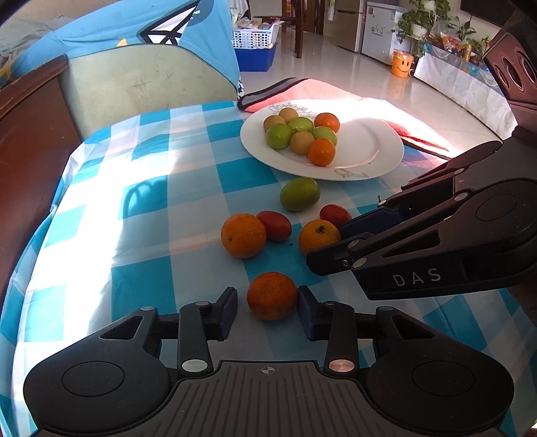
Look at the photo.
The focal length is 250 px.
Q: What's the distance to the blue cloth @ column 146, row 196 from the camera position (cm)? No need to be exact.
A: roughly 24 cm
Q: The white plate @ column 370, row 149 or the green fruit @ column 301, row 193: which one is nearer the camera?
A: the green fruit
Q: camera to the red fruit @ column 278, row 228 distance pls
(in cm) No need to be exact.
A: roughly 19 cm
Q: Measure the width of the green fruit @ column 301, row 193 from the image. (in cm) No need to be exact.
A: roughly 4 cm
